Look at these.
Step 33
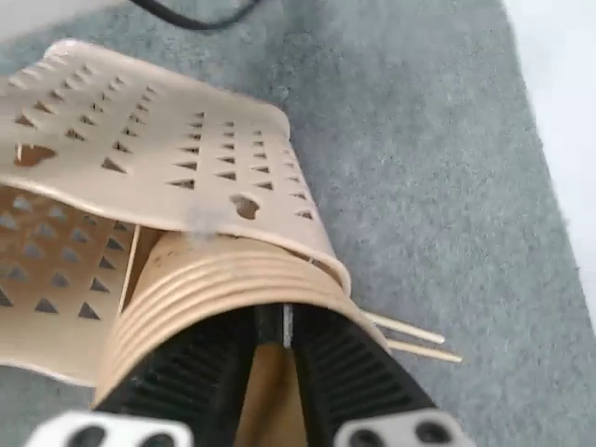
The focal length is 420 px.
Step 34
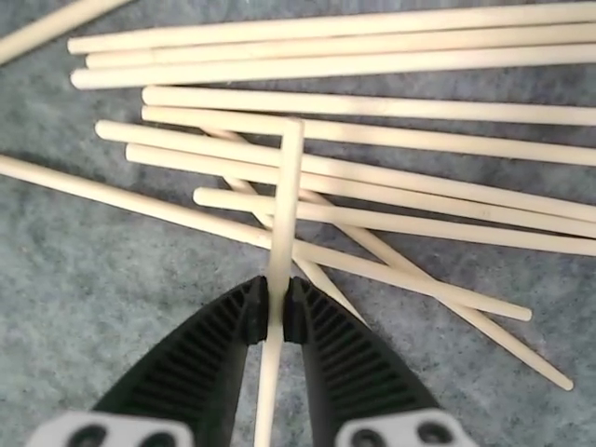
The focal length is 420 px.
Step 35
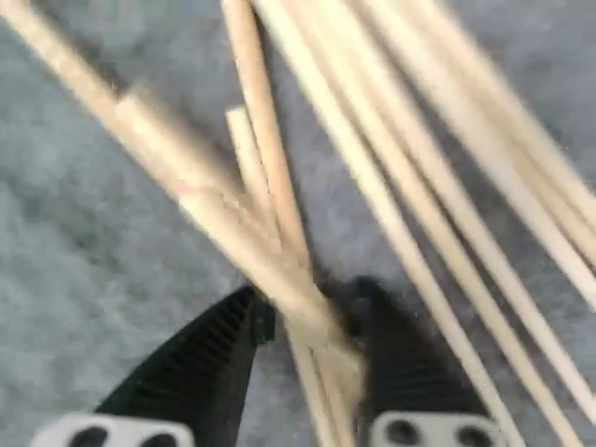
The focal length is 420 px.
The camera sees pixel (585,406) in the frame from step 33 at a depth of 39.9 centimetres.
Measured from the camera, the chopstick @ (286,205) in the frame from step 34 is 12.2 centimetres away.
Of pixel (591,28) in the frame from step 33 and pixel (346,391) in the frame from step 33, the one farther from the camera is pixel (591,28) in the frame from step 33.
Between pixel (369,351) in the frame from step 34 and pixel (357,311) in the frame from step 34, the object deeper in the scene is pixel (357,311) in the frame from step 34.
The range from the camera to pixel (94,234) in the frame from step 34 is 15.5 centimetres.
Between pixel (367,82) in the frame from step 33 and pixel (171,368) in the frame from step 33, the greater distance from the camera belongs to pixel (367,82) in the frame from step 33.
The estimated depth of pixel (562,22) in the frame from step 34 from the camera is 14.0 centimetres.
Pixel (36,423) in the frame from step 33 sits 25.3 centimetres from the camera.
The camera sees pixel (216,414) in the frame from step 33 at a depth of 8.3 centimetres.
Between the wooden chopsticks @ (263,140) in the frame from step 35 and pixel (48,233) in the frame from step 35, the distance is 6.3 centimetres.
